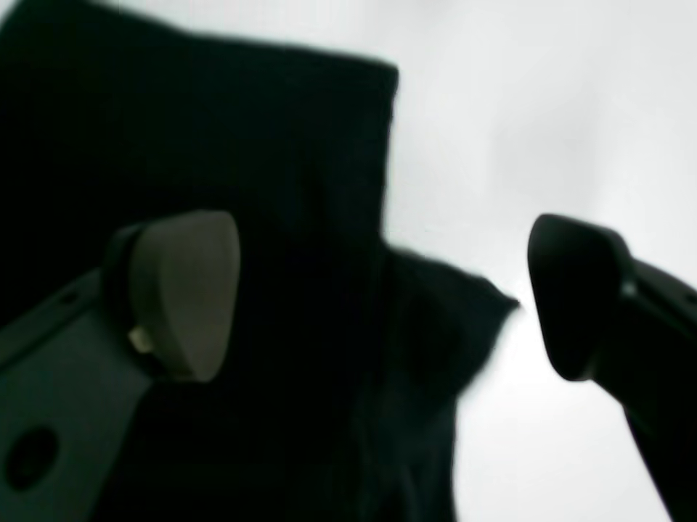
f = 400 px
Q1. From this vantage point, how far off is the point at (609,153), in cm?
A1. Roughly 21.9 cm

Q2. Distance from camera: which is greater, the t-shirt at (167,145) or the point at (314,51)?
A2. The point at (314,51)

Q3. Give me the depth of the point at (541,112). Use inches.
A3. Roughly 8.5 in

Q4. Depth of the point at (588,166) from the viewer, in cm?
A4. Roughly 21.8 cm

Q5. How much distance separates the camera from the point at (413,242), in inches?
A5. Roughly 8.3 in

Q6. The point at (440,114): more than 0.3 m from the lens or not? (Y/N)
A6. N

